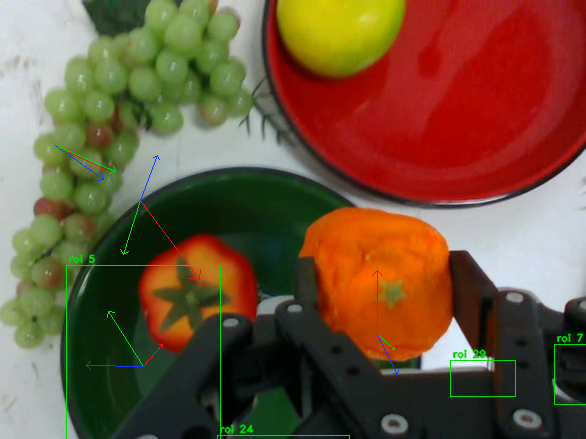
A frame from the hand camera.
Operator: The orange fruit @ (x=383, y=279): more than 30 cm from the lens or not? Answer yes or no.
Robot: No.
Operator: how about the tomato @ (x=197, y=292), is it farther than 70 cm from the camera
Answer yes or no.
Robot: No.
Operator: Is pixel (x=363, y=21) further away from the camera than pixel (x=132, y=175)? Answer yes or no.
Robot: No.
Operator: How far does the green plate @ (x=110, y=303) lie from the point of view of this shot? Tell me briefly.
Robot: About 36.4 cm.
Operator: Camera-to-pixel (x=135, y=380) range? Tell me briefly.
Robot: It's 36.7 cm away.
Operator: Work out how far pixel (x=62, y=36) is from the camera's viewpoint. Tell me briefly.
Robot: Close to 41.8 cm.
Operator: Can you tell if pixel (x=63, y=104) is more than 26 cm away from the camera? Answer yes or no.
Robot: Yes.
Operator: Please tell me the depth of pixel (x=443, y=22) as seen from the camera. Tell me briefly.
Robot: Its depth is about 40.5 cm.
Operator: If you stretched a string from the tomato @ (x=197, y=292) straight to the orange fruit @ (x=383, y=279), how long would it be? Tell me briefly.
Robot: About 16.3 cm.
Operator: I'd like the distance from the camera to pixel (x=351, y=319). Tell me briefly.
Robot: It's roughly 17.8 cm from the lens.
